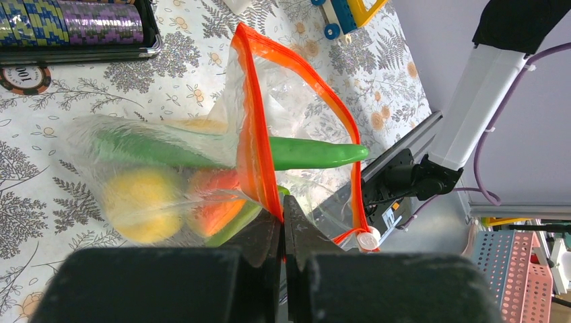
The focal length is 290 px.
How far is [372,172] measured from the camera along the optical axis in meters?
0.56

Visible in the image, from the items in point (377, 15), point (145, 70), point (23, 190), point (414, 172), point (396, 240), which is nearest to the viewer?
point (23, 190)

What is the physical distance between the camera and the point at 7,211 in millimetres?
256

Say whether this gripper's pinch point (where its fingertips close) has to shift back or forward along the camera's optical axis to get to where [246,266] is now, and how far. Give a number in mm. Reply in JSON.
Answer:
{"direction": "back", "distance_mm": 108}

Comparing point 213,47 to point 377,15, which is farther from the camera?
point 377,15

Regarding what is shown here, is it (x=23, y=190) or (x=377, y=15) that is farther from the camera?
(x=377, y=15)

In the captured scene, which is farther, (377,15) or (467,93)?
(377,15)

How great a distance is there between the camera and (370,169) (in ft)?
1.85

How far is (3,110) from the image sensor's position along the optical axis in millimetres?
263

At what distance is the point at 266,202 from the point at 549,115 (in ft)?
2.52

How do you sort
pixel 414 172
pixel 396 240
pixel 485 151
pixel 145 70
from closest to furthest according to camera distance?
pixel 145 70
pixel 414 172
pixel 396 240
pixel 485 151

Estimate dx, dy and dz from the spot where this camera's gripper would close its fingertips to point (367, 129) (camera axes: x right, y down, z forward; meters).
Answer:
(0.162, -0.088, 0.425)

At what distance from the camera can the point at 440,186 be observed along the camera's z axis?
0.47 metres

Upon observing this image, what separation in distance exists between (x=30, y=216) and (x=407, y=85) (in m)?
0.71

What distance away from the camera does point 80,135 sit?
0.28 m

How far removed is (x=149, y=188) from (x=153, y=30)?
17.3 cm

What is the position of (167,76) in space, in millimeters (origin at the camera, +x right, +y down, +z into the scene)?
(-147, -109, 354)

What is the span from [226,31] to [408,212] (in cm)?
50.1

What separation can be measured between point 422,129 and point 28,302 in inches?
29.32

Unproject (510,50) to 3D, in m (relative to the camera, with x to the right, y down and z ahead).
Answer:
(0.251, -0.129, 0.322)

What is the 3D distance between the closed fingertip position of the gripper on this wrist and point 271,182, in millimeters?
37

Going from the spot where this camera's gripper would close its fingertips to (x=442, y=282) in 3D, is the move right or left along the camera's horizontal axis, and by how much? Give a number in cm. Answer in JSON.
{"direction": "right", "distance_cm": 1.9}

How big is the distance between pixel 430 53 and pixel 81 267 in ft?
2.73

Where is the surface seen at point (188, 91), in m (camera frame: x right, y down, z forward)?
(-0.125, -0.093, 0.368)

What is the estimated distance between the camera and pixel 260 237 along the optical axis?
0.09 m

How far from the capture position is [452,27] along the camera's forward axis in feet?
2.16

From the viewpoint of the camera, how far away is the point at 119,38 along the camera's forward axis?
29.4cm
